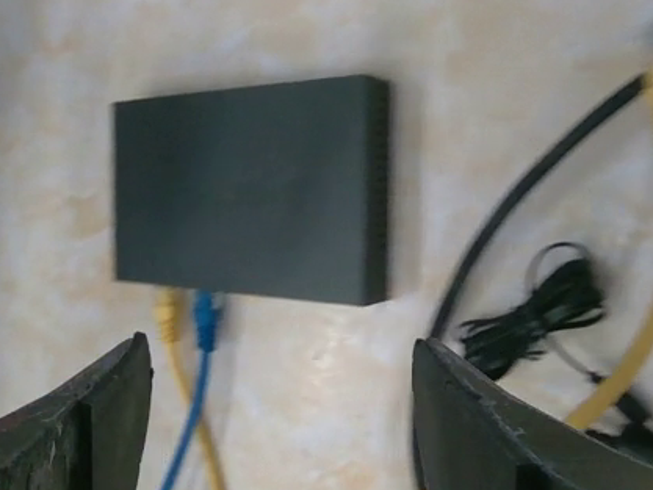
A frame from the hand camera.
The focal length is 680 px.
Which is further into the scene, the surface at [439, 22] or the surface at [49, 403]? The surface at [439, 22].
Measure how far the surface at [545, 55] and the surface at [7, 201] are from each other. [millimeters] 368 mm.
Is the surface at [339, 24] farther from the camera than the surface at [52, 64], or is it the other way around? The surface at [52, 64].
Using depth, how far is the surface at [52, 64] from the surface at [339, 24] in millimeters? 215 mm.
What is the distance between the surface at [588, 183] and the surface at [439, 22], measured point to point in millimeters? 94 mm.
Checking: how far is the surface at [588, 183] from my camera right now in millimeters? 268 mm.
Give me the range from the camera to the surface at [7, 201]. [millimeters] 465 mm.
